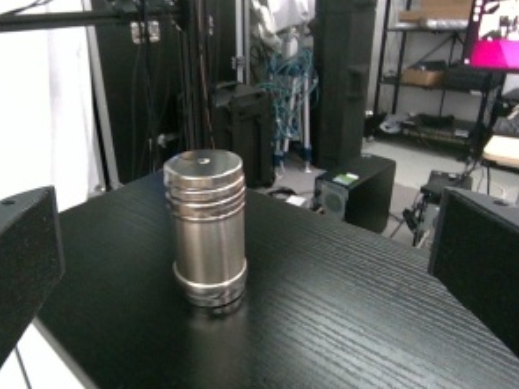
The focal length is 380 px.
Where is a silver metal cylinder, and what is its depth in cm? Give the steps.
Location: (204, 227)
Edge pixels: (204, 150), (207, 306)
Apparent span = sqrt((207 - 204)**2 + (306 - 150)**2) = 156 px
Real span ~ 8.6 cm
Depth = focal length * real span / apparent span = 380 * 8.6 / 156 = 20.9 cm
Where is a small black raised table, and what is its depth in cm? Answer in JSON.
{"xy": [329, 317], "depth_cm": 20.1}
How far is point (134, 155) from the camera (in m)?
2.096
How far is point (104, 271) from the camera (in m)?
0.245
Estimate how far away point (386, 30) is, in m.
2.667
